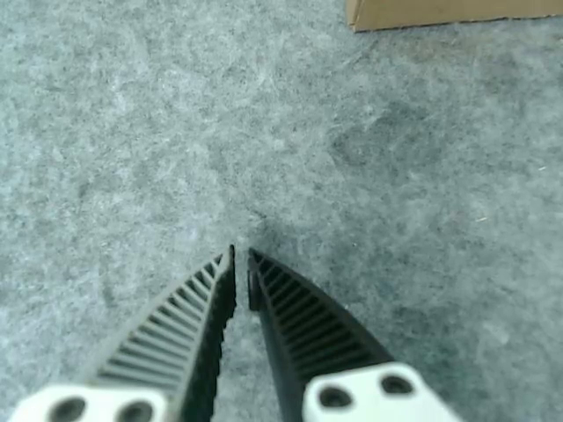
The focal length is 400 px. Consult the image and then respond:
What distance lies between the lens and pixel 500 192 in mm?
174

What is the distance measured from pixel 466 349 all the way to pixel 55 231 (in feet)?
0.61

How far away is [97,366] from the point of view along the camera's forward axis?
85 mm

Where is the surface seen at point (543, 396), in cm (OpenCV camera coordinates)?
(10.4, 7.2, 15.7)

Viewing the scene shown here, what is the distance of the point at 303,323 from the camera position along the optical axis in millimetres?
100

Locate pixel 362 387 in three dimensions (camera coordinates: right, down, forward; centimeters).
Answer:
(1.5, 3.2, 7.4)

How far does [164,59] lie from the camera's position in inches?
7.71

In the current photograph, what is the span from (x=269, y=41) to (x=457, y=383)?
174 millimetres

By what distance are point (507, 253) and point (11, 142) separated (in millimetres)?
229

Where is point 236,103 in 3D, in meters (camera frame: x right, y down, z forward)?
(-0.022, -0.054, 0.189)

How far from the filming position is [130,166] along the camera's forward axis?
18.5cm

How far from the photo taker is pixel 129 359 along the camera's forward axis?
0.282 feet

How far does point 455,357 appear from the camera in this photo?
161 millimetres

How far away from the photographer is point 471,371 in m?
0.16

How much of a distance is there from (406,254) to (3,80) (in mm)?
210

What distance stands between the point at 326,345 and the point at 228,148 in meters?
0.12

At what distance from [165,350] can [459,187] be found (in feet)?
0.46

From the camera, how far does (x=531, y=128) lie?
0.586 ft
